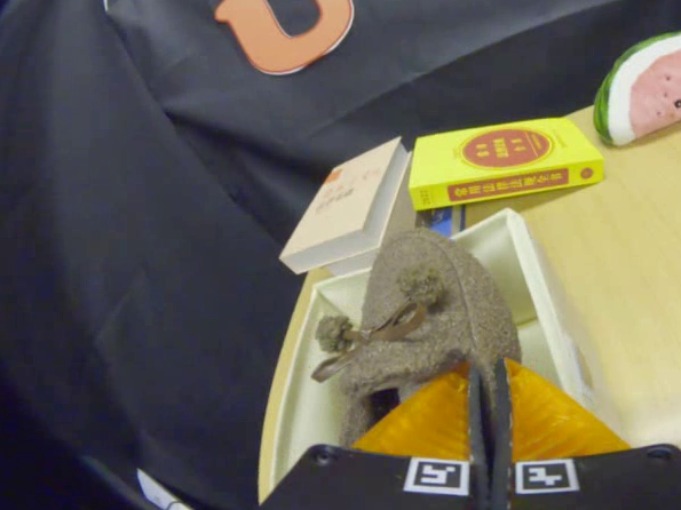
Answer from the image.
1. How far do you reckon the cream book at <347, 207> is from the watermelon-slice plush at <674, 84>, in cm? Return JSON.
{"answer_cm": 52.6}
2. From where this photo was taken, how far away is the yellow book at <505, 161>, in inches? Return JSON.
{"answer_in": 17.3}
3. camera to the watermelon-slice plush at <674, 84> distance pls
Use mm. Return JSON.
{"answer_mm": 296}
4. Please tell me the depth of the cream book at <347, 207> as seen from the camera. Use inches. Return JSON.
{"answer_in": 20.6}
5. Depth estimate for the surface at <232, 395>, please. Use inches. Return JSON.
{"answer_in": 34.8}
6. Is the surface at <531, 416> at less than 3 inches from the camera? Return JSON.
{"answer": false}
